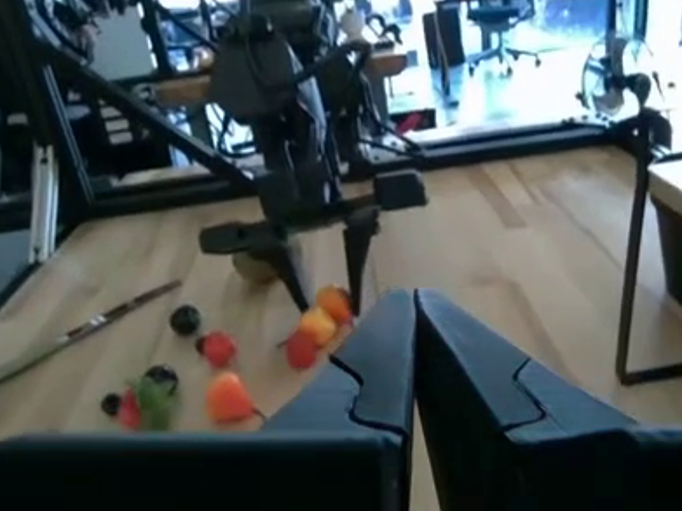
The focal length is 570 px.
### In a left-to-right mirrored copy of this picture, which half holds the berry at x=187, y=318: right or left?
Right.

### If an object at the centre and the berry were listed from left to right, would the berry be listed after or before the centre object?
Before.

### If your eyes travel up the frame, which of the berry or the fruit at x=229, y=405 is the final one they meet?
The berry.

